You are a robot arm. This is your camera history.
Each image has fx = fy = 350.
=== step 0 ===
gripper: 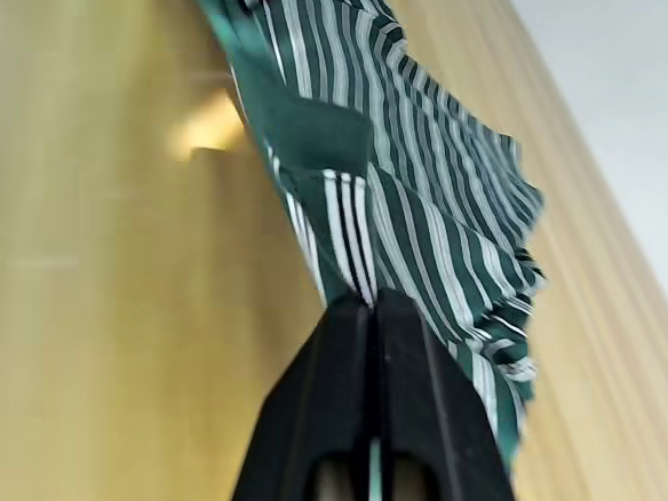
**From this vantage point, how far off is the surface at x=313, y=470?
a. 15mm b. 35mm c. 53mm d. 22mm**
c

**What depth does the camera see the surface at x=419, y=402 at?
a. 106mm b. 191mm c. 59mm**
c

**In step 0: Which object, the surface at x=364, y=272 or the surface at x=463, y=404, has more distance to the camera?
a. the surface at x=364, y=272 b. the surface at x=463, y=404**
a

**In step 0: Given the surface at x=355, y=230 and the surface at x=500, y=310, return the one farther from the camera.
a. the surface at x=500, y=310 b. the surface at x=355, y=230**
a

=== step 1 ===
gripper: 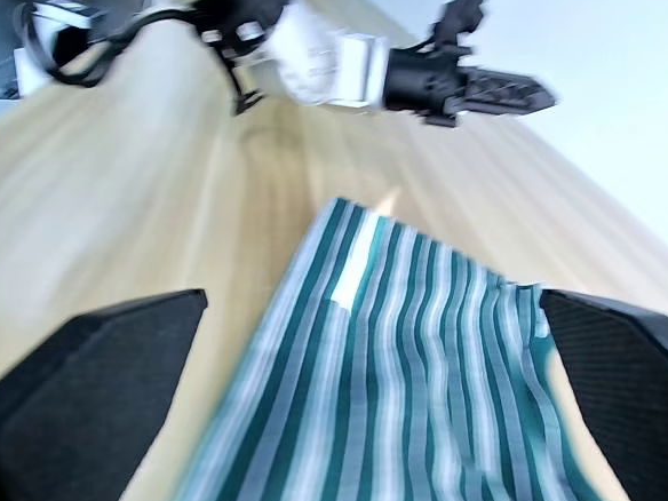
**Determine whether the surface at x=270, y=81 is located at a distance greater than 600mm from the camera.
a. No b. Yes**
a

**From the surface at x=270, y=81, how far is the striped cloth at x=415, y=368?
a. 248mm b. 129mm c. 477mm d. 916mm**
a

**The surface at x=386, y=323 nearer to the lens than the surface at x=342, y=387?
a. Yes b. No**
b

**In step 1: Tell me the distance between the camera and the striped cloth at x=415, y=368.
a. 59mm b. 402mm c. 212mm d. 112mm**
c

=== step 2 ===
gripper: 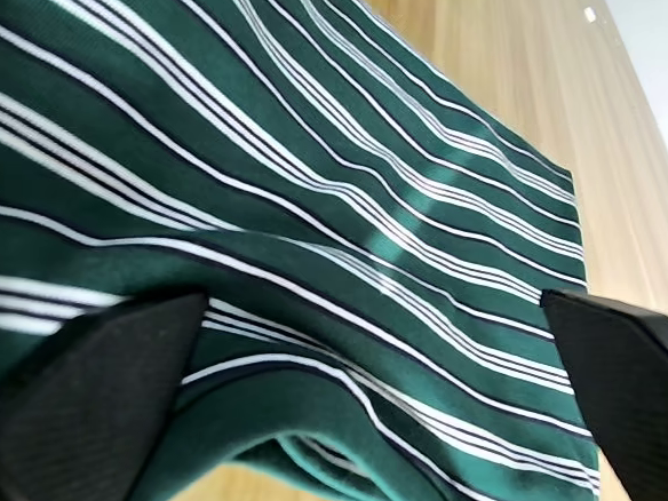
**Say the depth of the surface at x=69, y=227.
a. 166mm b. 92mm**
b

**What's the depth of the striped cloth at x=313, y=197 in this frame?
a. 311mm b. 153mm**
b

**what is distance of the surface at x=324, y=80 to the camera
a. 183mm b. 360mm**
a

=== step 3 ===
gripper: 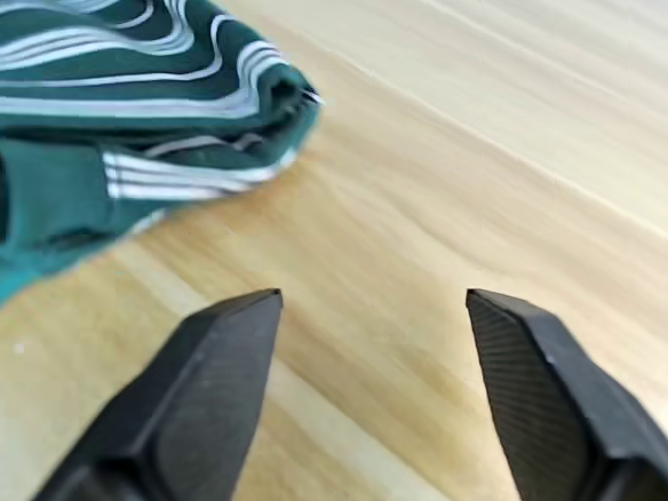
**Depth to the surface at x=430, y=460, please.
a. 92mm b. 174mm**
a

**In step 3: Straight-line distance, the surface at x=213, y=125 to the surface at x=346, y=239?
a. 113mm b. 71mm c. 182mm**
b

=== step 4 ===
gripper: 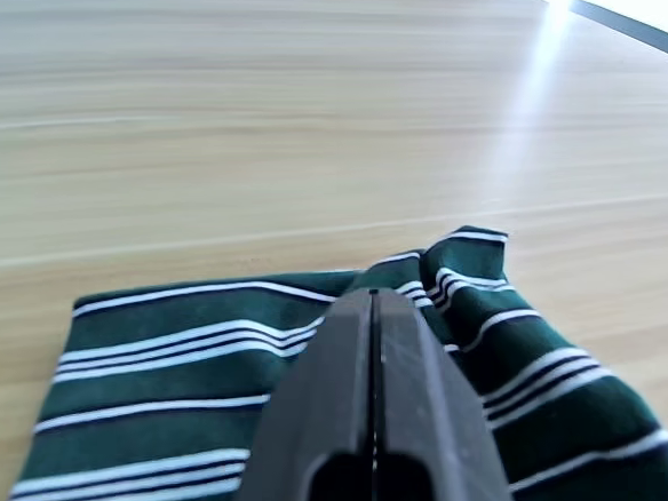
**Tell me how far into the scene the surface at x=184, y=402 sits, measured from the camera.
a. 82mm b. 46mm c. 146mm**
a

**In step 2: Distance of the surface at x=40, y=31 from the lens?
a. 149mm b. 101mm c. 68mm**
b

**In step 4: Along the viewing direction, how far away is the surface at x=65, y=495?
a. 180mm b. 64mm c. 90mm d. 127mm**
b

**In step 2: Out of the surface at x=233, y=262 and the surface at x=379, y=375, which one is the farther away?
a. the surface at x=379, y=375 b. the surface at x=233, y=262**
a

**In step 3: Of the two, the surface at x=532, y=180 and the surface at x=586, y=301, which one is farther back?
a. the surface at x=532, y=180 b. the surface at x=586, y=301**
a

